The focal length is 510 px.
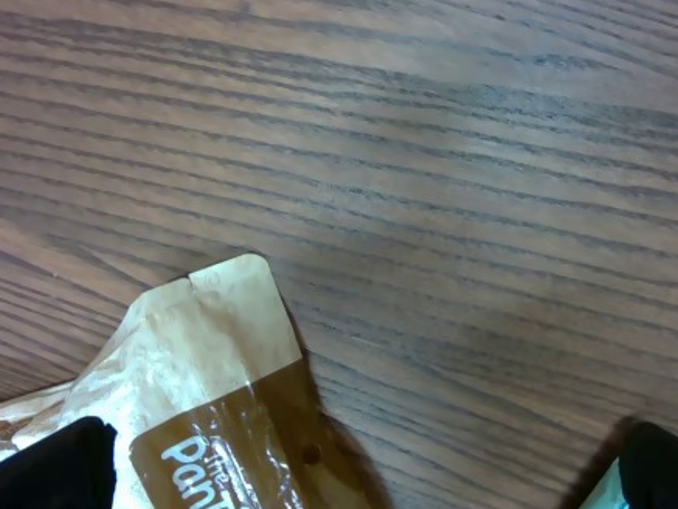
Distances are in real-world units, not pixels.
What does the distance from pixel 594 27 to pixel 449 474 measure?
169 mm

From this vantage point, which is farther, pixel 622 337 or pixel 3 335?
pixel 3 335

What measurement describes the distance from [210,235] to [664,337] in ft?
0.556

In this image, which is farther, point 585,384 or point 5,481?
point 585,384

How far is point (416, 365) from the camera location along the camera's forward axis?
0.187m

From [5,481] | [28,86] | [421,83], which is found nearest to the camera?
[5,481]

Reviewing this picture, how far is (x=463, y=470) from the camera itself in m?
0.191

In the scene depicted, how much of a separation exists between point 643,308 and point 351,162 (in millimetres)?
116

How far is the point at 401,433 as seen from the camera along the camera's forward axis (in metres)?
0.192

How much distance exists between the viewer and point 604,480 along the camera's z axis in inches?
6.87

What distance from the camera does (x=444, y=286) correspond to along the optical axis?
0.590 ft

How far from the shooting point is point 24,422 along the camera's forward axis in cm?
20.4

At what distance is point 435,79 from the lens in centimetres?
16.9

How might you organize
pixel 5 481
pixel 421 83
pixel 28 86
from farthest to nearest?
pixel 28 86, pixel 421 83, pixel 5 481

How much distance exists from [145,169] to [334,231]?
0.073 metres

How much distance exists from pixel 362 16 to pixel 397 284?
9.3 cm

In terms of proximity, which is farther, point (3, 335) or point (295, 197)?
point (3, 335)

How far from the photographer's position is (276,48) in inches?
6.90

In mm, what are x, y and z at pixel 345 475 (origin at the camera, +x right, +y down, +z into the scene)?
(3, 84, 191)

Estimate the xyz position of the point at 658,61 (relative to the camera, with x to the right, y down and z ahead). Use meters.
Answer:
(0.105, -0.063, 0.156)

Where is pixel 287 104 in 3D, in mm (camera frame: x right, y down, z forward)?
(-17, -52, 178)

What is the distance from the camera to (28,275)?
205 millimetres

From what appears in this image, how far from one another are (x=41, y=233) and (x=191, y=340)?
78 millimetres
